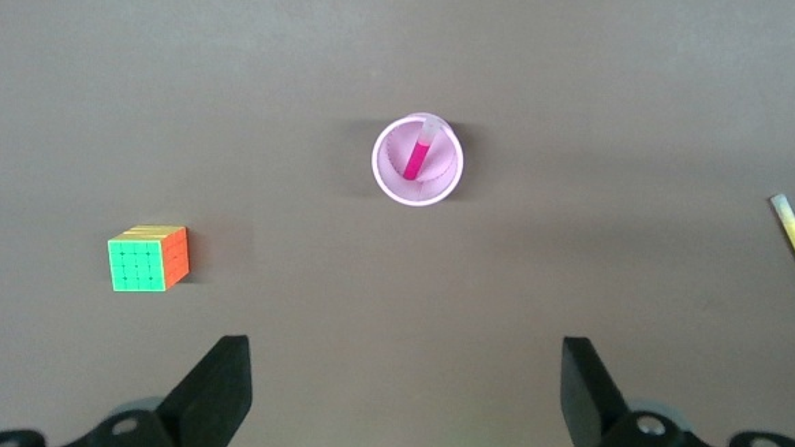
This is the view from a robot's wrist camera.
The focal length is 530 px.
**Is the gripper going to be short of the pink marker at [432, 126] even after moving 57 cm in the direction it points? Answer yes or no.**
no

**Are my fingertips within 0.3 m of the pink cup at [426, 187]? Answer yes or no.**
no

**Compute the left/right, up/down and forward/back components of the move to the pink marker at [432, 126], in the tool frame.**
right 0.1 cm / up 7.3 cm / forward 39.1 cm

